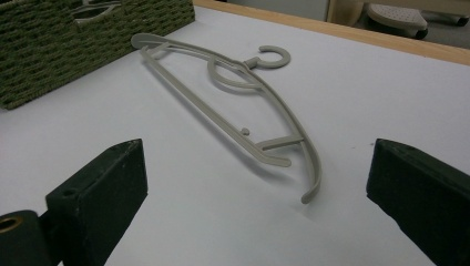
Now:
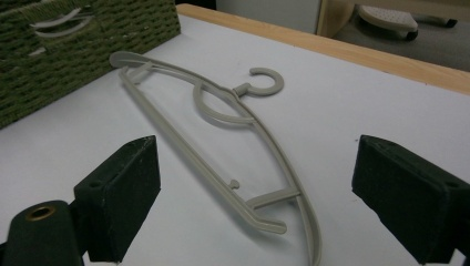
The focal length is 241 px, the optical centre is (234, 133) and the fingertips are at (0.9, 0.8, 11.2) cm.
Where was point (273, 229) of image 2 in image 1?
[279, 163]
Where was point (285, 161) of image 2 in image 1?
[291, 115]
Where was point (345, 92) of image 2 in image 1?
[348, 65]
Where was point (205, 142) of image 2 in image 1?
[219, 105]
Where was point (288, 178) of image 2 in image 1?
[293, 128]
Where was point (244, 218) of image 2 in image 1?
[253, 159]
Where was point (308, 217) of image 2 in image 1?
[310, 155]
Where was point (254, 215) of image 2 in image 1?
[263, 153]
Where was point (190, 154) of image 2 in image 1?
[205, 112]
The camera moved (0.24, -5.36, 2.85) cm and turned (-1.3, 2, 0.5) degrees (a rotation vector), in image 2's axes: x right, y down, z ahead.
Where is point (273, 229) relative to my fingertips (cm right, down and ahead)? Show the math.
Same point in image 1: (279, 163)
Lens distortion: small
With the camera's turn undone = (279, 163) rotated by (1.3, -2, -0.5) degrees = (270, 157)
Parallax in y = 157 − 229 = -72 px
Pixels from centre = 157 − 133 = 24 px
Depth = (focal length × move down − pixels from centre × move ahead) / parallax = (241 × (-5.36) − 24 × 2.85) / (-72) = (-1291.76 − 68.4) / (-72) = -1360.16 / (-72) = 18.9 cm
Right of the camera = (x − centre x) × depth / focal length = (273 − 234) × 18.9 / 241 = 3.1 cm
Down from the camera = (y − centre y) × depth / focal length = (229 − 133) × 18.9 / 241 = 7.5 cm
Offset = (right, down, depth) − fingertips = (3.1, 7.5, 18.9) − (0.9, 0.8, 11.2) = (2.2, 6.7, 7.7) cm
If I closed now, would that point be between the fingertips? no
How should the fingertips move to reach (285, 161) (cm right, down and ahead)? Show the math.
Same point in image 1: (291, 115)
Lens distortion: small
With the camera's turn undone = (291, 115) rotated by (1.3, -2, -0.5) degrees = (282, 109)
Parallax in y = 109 − 161 = -52 px
Pixels from centre = 109 − 133 = -24 px
Depth = (focal length × move down − pixels from centre × move ahead) / parallax = (241 × (-5.36) − (-24) × 2.85) / (-52) = (-1291.76 − (-68.4)) / (-52) = -1223.36 / (-52) = 23.5 cm
Right of the camera = (x − centre x) × depth / focal length = (285 − 234) × 23.5 / 241 = 5.0 cm
Down from the camera = (y − centre y) × depth / focal length = (161 − 133) × 23.5 / 241 = 2.7 cm
Offset = (right, down, depth) − fingertips = (5.0, 2.7, 23.5) − (0.9, 0.8, 11.2) = (4.1, 1.9, 12.3) cm
If I closed now, would that point be between the fingertips? no
